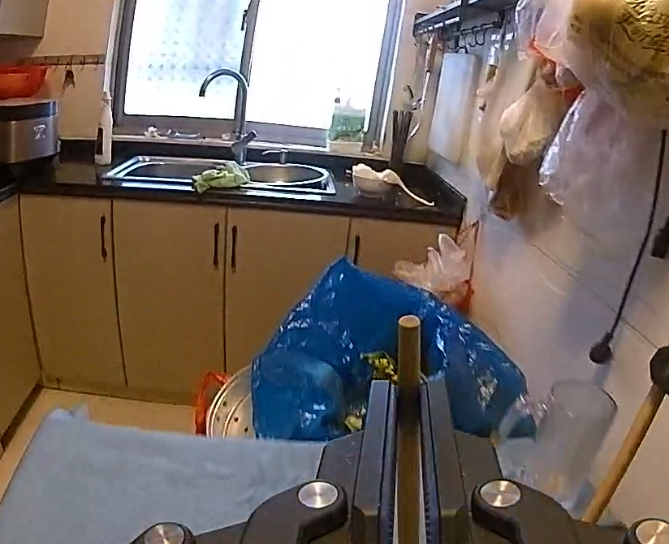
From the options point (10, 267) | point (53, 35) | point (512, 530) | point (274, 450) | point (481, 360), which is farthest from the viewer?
point (53, 35)

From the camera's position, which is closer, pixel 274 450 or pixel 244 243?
pixel 274 450

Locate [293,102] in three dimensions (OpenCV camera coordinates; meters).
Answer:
(-0.180, -0.686, 1.957)

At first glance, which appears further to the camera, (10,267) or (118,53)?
(118,53)

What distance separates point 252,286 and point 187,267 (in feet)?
0.69

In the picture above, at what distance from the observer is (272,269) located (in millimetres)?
1520

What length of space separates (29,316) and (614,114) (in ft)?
5.86

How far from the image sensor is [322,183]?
164.9 centimetres

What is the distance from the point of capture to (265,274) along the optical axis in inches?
59.94

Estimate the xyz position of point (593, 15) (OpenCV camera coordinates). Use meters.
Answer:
(0.286, -0.298, 0.461)

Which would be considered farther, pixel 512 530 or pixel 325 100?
pixel 325 100

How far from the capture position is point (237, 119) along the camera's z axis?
6.293 feet

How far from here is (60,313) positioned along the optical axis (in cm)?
154.0

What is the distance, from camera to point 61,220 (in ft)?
4.64

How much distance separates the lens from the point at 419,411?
0.370 feet

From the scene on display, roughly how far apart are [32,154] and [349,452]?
1.63 metres

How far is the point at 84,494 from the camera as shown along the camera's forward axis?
462mm

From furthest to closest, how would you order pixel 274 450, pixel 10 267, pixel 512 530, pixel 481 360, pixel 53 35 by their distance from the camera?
pixel 53 35 → pixel 10 267 → pixel 481 360 → pixel 274 450 → pixel 512 530

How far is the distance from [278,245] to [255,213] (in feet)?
0.39

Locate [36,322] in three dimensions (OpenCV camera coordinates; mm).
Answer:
(-1069, 178, 1548)

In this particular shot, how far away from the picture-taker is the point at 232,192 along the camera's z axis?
144.5cm

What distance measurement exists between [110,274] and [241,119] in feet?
2.63

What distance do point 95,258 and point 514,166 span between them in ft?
4.12
